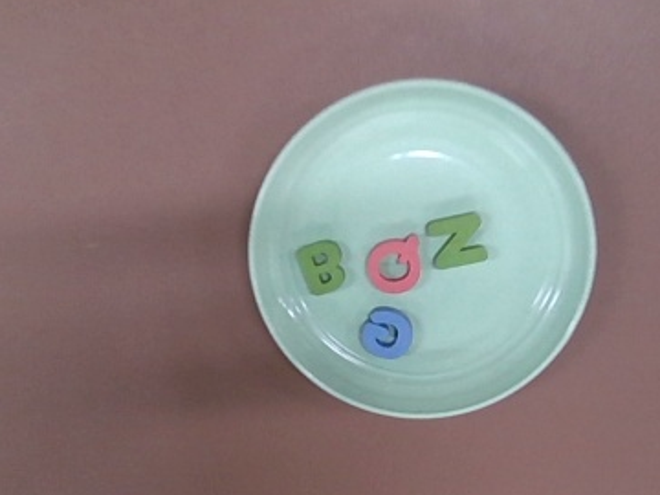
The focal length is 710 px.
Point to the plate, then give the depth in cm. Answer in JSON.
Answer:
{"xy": [497, 340], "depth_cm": 42.6}

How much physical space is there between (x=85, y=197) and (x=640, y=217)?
33.4cm

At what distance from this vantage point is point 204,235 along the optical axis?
0.441m

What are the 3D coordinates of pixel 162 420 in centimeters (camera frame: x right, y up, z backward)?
(-11.1, -11.6, -46.8)

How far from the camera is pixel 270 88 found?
1.379 feet

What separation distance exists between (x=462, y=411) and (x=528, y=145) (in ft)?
0.523

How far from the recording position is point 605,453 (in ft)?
1.441

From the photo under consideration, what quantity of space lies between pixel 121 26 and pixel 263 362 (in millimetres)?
216

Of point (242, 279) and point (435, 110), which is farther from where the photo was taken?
point (242, 279)

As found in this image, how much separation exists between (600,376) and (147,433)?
0.297 metres

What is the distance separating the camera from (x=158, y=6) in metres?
0.418

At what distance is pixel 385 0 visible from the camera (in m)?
0.404

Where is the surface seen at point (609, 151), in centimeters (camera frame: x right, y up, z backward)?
(16.0, 5.5, -40.6)

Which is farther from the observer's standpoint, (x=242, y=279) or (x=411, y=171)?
(x=242, y=279)

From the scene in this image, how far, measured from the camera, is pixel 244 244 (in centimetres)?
44.0

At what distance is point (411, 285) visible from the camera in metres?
0.421

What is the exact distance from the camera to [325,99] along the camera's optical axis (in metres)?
0.418
